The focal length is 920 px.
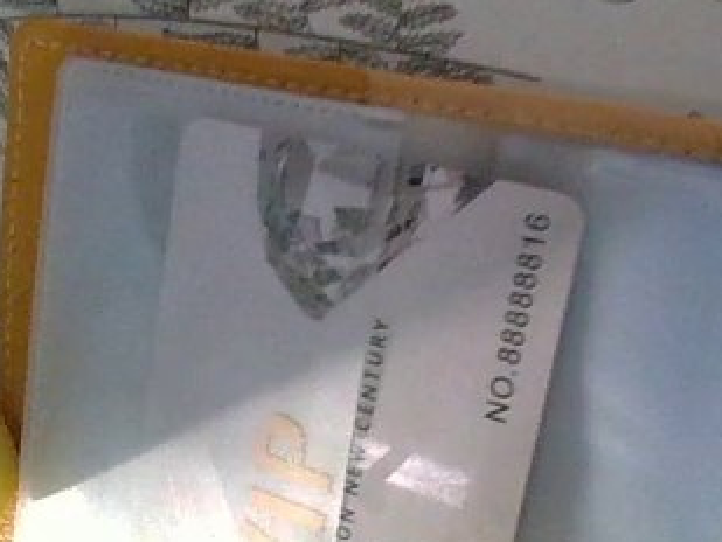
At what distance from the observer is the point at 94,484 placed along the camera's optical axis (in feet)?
0.45

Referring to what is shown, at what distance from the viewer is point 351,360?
11.5cm

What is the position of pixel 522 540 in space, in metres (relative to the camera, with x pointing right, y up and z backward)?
(0.019, -0.032, -0.110)

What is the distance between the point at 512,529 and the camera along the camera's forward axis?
0.11 metres

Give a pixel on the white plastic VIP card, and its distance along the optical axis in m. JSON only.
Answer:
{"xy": [365, 363], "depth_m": 0.115}

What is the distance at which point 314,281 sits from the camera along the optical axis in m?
0.12

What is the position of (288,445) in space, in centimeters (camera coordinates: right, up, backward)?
(-0.9, -2.3, -12.0)

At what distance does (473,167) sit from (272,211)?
1.07 inches

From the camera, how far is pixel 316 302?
11.7 cm

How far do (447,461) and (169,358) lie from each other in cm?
4.2

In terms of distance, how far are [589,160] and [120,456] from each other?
0.08 m

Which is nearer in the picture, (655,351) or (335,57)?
(655,351)

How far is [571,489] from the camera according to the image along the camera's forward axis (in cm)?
10.7

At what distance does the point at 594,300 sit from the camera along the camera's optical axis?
0.10 metres

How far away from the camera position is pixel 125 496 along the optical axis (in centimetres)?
13.3

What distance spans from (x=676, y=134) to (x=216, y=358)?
0.214 ft
